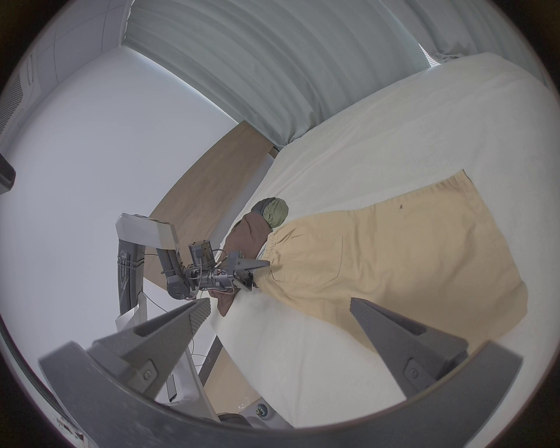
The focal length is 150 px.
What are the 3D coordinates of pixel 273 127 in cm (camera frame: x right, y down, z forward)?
(-5.9, -89.6, 124.9)

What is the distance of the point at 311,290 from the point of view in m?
0.250

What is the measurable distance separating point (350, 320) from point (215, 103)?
5.750ft

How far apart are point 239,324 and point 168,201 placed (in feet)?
2.839

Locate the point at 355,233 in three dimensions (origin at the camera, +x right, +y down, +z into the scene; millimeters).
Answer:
(150, 18, 279)

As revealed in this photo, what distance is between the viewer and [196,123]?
3.451ft

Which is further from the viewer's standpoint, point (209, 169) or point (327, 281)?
point (209, 169)

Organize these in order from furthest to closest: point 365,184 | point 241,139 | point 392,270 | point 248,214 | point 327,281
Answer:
point 241,139, point 248,214, point 365,184, point 327,281, point 392,270

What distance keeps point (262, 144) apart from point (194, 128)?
628 mm

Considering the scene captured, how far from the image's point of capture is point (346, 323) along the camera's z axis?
0.191 meters

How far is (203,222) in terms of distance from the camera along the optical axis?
939 mm

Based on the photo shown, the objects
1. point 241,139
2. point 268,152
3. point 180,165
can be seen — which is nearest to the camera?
point 180,165

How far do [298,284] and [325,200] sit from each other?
0.856ft

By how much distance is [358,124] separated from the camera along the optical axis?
22.15 inches

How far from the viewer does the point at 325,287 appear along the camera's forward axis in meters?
0.242

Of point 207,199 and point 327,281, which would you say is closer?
point 327,281

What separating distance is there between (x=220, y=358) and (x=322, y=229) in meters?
1.315

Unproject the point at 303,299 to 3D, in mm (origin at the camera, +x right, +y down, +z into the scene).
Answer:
(43, 136, 257)

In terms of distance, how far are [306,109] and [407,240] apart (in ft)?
4.005

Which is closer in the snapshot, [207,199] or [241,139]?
[207,199]

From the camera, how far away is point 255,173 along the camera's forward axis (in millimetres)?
1262

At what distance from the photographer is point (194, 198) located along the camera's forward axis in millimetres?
932

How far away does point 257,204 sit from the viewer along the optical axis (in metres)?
0.711
